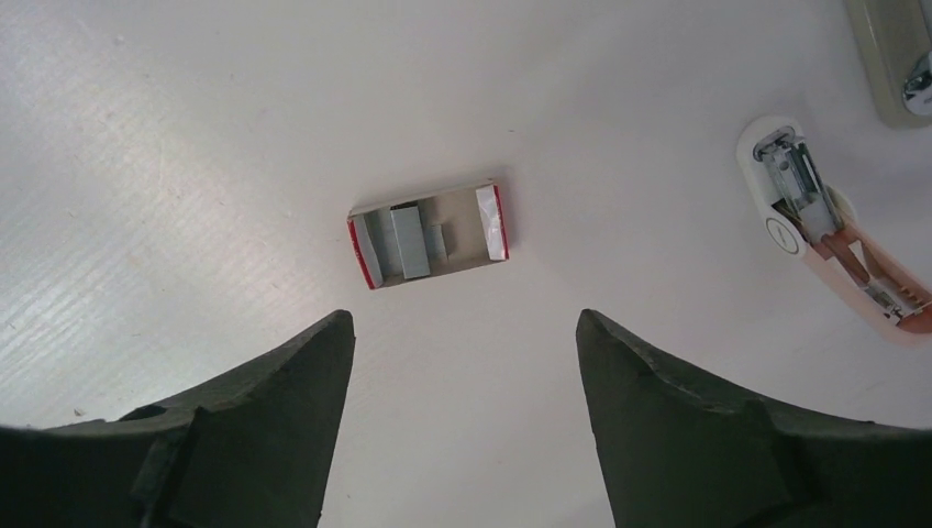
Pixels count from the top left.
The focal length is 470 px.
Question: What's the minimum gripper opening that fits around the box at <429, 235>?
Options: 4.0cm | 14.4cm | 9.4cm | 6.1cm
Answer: 4.0cm

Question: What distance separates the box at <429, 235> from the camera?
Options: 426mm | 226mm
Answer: 226mm

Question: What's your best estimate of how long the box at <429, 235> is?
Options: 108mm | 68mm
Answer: 68mm

